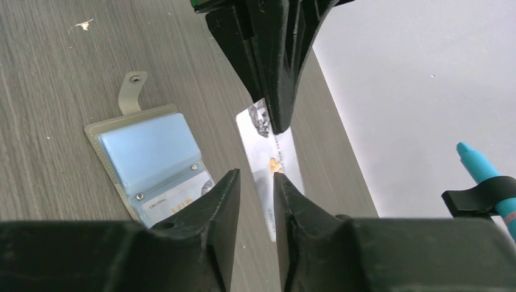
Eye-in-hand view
Straight-line range from the fingertips to the whitish credit card at [269, 148]: 2.1cm.
